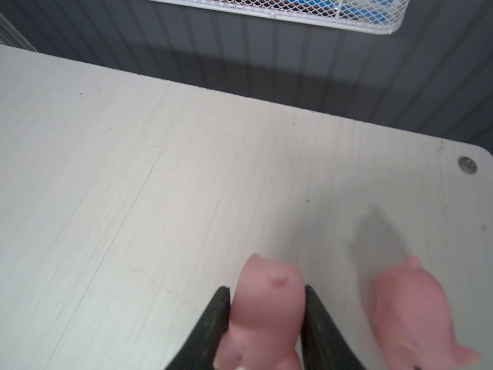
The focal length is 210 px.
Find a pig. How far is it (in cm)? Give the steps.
Position in the image: (413, 332)
Edges: (378, 345), (448, 305)
Size in the image = sqrt((448 - 378)**2 + (345 - 305)**2) = 81 px
Physical size ~ 3.6 cm
Distance = focal length * physical size / size in the image = 210 * 3.6 / 81 = 9.3 cm
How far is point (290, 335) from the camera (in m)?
0.07
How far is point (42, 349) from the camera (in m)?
0.11
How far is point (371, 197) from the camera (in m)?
0.14
